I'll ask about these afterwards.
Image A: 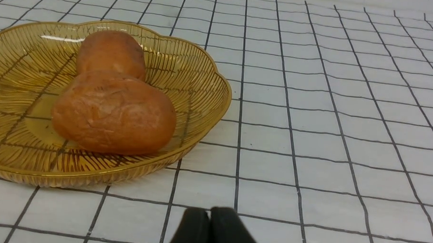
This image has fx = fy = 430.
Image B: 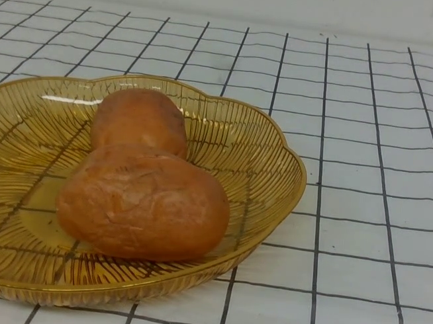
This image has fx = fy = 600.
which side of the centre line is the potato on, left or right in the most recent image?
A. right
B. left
B
